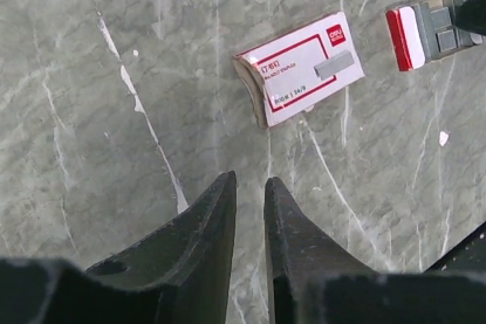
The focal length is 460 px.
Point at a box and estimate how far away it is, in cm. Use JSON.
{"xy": [288, 74], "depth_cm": 23.3}
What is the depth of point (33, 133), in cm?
19.1
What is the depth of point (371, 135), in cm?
27.4
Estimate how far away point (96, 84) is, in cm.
20.2
